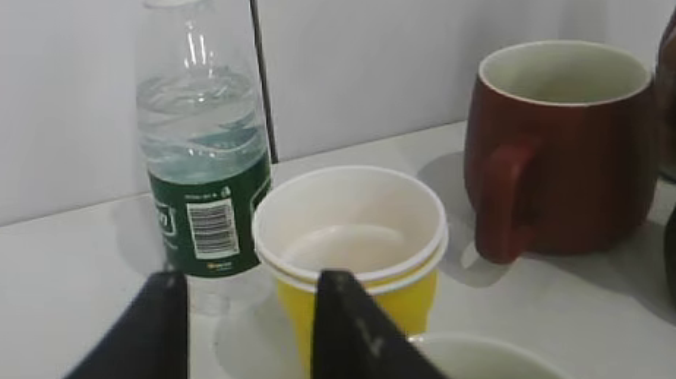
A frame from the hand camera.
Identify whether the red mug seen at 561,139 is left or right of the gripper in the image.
right
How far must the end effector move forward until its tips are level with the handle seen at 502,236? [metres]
0.189 m
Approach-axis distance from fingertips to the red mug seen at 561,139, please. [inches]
8.0 in
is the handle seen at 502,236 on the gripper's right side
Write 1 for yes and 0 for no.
1
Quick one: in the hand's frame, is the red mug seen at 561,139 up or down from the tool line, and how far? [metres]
0.045 m down
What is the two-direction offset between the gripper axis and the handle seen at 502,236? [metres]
0.118 m right / 0.086 m down
